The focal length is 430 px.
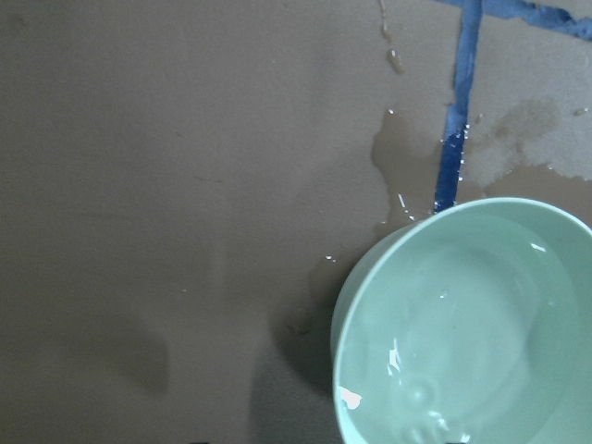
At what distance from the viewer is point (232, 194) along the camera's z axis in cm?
17.2

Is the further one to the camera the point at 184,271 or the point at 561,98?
the point at 561,98

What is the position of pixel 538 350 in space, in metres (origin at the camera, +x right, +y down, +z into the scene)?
(0.108, 0.056, 0.190)

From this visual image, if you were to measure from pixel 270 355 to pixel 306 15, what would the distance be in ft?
0.458

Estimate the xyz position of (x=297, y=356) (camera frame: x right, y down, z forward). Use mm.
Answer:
(0, 56, 183)

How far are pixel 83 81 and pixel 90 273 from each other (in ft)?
0.233

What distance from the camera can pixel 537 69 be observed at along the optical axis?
7.69 inches

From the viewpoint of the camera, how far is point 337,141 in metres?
0.179

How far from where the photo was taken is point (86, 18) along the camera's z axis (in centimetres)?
15.6

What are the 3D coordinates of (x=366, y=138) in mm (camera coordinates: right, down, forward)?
(30, -36, 181)

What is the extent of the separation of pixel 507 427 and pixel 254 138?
0.544 feet

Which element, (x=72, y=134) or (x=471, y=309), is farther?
(x=471, y=309)

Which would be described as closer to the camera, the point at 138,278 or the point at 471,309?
the point at 138,278

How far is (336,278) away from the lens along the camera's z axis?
0.602ft

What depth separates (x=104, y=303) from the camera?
0.165 meters

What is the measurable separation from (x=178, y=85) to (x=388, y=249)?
9.9 cm

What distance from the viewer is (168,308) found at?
170 mm

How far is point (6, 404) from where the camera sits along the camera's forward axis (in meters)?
0.161

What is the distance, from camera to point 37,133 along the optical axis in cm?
15.6

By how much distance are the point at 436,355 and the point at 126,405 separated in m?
0.130

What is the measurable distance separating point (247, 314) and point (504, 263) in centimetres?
11.3
